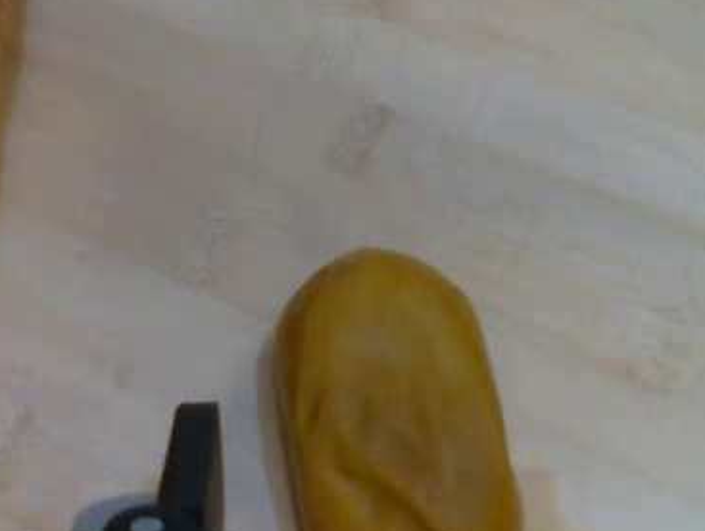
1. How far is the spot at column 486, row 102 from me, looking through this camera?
33.4 cm
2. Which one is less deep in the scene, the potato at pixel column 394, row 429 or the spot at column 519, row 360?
the potato at pixel column 394, row 429
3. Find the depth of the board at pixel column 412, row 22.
34.2 cm
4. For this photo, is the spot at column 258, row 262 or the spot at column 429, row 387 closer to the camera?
the spot at column 429, row 387
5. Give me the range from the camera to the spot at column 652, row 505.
30.1 cm
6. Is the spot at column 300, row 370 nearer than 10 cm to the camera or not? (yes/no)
no
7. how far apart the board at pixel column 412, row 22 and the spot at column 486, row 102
3.4 cm
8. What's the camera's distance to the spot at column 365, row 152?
33.1 cm
